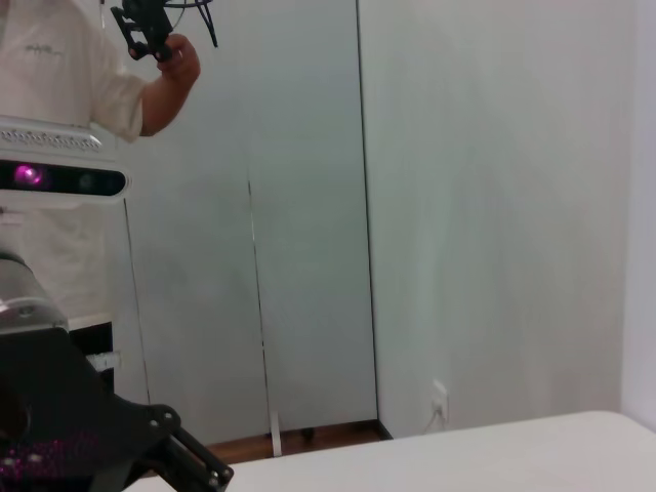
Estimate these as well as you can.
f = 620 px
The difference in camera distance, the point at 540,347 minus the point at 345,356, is -0.7m.
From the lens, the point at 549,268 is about 1.0m away.
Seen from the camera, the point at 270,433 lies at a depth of 1.7m.
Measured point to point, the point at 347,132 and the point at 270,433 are 0.8m apart.
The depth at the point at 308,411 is 1.7m.
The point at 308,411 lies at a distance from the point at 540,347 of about 0.9m.
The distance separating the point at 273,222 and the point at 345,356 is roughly 0.4m.
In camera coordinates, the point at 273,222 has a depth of 1.6m.
